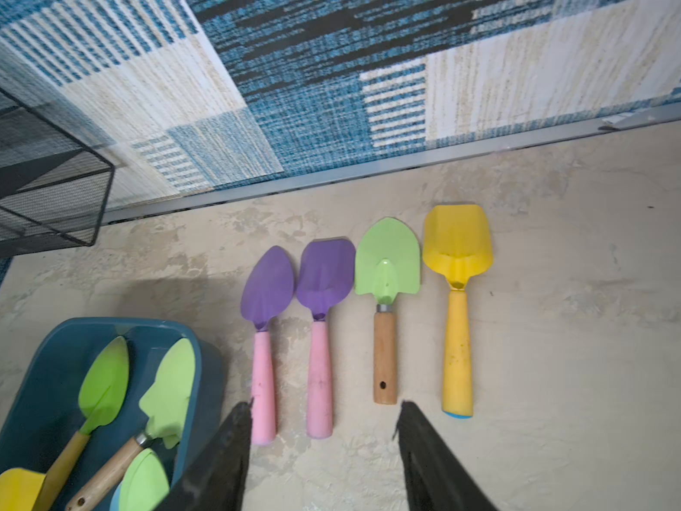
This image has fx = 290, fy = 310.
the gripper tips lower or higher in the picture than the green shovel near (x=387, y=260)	lower
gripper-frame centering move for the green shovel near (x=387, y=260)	right by 6.6 cm; down by 5.9 cm
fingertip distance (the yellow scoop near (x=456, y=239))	25.4 cm
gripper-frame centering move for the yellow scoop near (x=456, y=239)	right by 13.3 cm; down by 3.0 cm
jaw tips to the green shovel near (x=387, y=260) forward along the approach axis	22.6 cm
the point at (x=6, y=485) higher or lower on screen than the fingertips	lower
